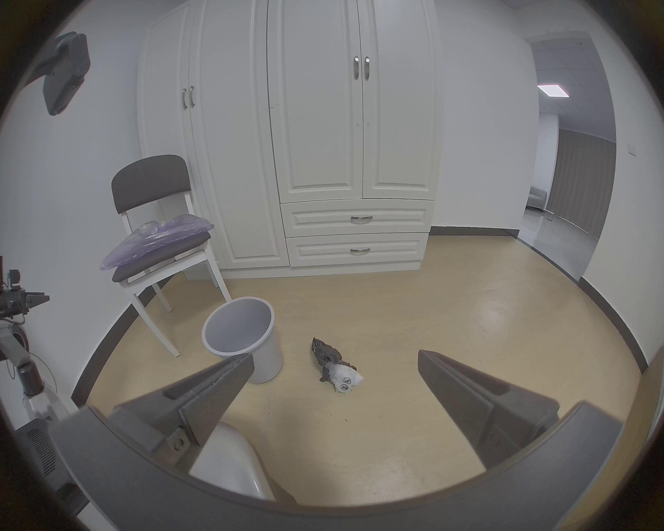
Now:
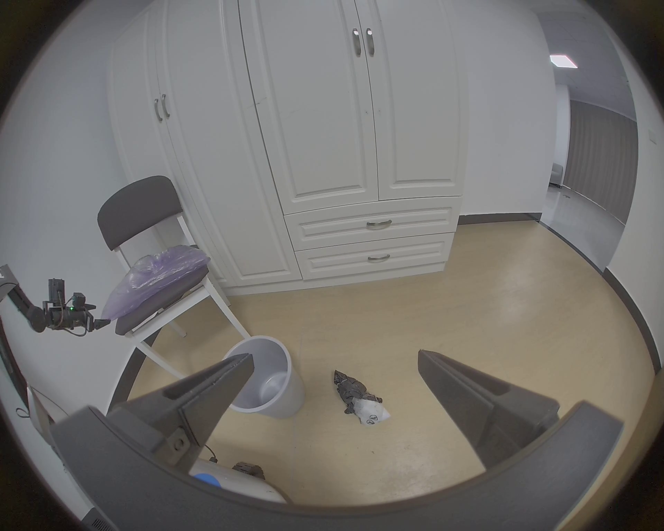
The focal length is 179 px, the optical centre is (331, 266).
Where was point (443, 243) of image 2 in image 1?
[418, 242]
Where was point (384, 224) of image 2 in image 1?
[365, 219]
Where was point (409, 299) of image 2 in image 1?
[386, 290]
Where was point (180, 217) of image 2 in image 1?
[187, 195]
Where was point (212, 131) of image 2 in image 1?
[230, 124]
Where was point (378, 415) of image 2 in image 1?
[351, 378]
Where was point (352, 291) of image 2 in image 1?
[334, 281]
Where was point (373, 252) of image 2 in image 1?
[355, 245]
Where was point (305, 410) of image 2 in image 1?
[282, 377]
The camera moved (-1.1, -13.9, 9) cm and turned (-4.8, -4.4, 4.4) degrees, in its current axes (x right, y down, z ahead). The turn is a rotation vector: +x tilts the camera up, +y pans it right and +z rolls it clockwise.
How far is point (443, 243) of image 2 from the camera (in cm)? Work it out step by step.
In image 1: (418, 242)
Lens distortion: too large to triangulate
Estimated depth ≈ 81.6 cm
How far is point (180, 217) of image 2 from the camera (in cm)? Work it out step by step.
In image 1: (187, 195)
Lens distortion: too large to triangulate
Estimated depth ≈ 64.5 cm
